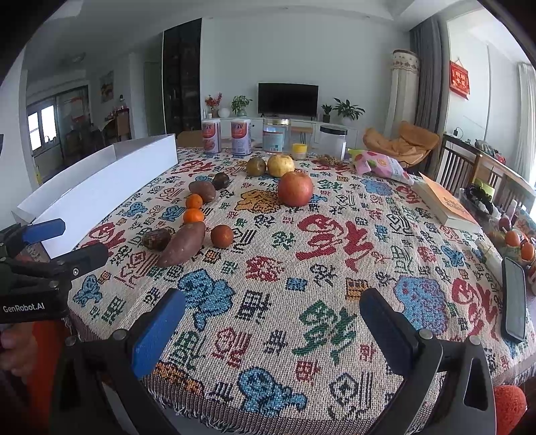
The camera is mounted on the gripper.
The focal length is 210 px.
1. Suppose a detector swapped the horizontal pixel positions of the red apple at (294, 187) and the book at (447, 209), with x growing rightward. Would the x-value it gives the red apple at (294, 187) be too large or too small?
Too large.
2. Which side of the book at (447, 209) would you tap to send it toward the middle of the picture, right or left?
Right.
